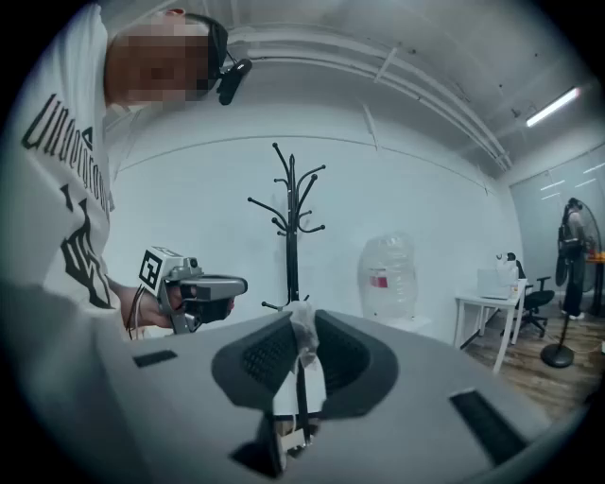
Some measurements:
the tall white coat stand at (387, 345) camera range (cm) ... not in the image
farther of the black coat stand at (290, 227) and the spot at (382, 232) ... spot at (382, 232)
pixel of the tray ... tray not found
